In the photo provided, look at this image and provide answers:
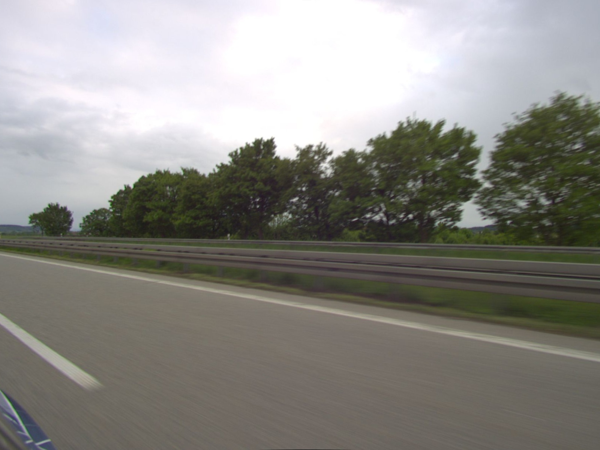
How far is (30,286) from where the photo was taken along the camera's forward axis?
33.8 ft

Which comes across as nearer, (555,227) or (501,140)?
(555,227)

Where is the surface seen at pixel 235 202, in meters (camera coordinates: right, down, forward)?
(-6.88, -2.33, 40.34)

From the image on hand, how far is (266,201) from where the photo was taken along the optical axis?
44669 millimetres

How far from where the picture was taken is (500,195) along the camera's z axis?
2576cm

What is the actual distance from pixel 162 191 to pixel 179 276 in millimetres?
45116

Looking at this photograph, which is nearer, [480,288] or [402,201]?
[480,288]

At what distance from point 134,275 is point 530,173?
23.5 metres

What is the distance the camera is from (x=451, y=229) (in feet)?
106

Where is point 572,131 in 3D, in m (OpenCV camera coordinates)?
(17.02, -5.67, 22.97)

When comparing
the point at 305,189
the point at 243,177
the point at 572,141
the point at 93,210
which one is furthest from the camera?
the point at 93,210

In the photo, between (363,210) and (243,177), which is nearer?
(363,210)

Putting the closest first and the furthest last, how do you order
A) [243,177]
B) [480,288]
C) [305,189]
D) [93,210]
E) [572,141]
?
1. [480,288]
2. [572,141]
3. [305,189]
4. [243,177]
5. [93,210]

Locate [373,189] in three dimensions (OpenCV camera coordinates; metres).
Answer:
(5.74, -2.70, 29.05)

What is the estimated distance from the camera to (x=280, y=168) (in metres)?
41.1

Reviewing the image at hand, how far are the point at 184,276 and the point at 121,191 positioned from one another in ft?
203

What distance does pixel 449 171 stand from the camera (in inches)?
1032

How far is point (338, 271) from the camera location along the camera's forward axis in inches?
320

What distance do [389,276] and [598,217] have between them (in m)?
21.9

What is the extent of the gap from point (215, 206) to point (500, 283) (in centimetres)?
4084

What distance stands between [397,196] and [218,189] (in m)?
27.4

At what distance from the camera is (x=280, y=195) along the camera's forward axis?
1628 inches

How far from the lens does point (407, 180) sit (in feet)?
87.6
